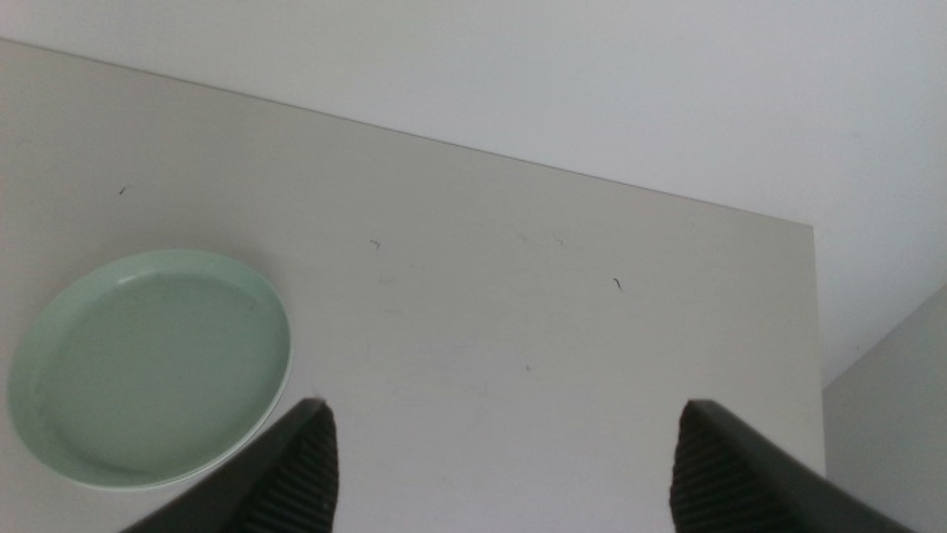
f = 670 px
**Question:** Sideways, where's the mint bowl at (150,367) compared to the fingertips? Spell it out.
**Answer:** left twenty-four centimetres

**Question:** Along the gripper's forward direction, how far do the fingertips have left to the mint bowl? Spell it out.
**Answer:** thirty-three centimetres

